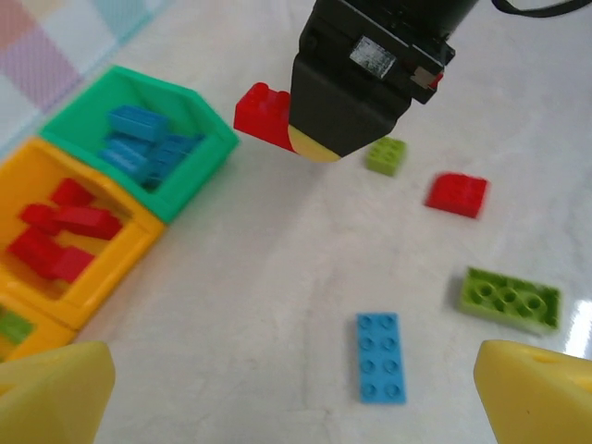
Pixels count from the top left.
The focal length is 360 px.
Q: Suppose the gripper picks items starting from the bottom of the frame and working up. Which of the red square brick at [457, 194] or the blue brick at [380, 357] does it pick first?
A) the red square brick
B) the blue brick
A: B
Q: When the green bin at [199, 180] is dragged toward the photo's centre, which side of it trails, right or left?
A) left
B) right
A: A
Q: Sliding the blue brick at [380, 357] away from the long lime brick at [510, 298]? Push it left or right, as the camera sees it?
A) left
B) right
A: A
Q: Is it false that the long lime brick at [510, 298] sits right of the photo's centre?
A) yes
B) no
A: B
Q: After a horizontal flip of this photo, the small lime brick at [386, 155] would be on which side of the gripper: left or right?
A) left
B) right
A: A
